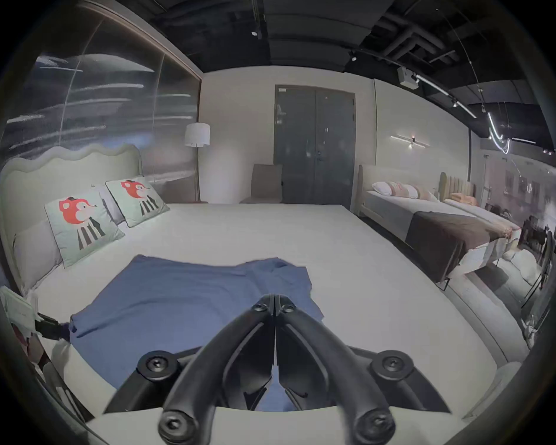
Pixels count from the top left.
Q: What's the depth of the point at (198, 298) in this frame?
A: That's 36.1 cm.
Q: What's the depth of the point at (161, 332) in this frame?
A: That's 24.9 cm.
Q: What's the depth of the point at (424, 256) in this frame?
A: That's 115.8 cm.
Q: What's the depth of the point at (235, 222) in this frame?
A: That's 91.7 cm.
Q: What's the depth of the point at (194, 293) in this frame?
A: That's 37.7 cm.
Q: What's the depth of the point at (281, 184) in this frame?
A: That's 196.3 cm.
